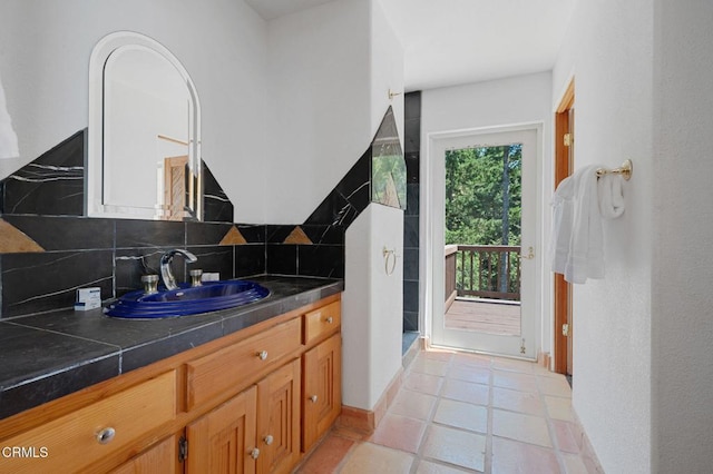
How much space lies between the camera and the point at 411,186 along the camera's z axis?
3.22 m

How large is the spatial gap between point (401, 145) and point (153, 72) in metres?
1.65

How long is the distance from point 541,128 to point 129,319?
3.21 m

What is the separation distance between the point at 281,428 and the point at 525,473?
1.19 metres

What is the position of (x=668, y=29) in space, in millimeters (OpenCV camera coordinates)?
(912, -606, 973)

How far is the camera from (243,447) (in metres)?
1.19

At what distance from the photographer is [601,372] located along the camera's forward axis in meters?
1.47

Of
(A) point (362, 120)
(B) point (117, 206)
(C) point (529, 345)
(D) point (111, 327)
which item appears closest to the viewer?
(D) point (111, 327)

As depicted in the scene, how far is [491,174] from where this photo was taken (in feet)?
10.1

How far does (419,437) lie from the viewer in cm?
186

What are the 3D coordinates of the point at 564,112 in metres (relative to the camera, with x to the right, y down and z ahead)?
(1.64, -0.98, 2.64)

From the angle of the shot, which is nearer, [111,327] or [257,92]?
[111,327]

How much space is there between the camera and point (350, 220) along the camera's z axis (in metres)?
1.92

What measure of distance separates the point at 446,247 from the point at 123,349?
2821 millimetres

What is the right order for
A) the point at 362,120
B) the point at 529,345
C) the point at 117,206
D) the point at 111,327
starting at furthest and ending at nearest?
1. the point at 529,345
2. the point at 362,120
3. the point at 117,206
4. the point at 111,327

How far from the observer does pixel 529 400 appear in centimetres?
228

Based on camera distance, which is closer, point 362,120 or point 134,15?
point 134,15

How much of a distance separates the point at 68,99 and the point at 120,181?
0.32m

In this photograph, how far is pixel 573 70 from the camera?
2.05 m

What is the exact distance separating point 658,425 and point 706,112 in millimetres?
912

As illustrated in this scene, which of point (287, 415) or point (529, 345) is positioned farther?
point (529, 345)

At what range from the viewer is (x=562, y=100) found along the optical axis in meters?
2.46

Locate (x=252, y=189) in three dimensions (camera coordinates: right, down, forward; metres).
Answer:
(-0.64, -0.29, 2.05)
